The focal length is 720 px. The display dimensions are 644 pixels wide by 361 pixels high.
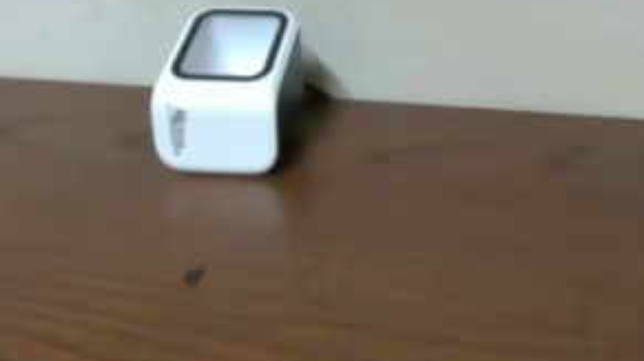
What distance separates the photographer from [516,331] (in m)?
0.355

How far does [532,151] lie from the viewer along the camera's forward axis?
1.704ft

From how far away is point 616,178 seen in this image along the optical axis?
0.477m

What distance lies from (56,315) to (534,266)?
25.9 centimetres

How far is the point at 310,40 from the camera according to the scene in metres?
0.616

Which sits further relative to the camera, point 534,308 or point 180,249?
point 180,249

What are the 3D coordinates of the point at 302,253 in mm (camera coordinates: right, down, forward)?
(-10, 43, 434)

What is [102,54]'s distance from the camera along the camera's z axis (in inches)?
27.03

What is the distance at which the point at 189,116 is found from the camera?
0.509 meters

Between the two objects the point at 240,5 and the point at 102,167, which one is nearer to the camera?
the point at 102,167

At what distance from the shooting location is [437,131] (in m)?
0.561

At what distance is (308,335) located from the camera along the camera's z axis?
0.369 metres

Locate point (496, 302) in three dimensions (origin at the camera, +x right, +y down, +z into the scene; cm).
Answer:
(9.4, 6.6, 37.6)

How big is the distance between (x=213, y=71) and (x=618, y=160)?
11.64 inches

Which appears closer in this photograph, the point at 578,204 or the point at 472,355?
the point at 472,355

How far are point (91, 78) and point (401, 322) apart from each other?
17.57 inches

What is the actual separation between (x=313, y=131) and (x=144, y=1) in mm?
194

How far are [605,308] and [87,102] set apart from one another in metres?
0.477

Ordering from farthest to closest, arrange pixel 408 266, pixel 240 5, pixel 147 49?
pixel 147 49
pixel 240 5
pixel 408 266

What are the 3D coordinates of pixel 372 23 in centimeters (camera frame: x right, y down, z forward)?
(4.3, -12.7, 59.1)

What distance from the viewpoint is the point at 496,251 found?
0.417 meters

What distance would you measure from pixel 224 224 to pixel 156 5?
0.261 m

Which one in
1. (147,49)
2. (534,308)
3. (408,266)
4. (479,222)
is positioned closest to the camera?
(534,308)
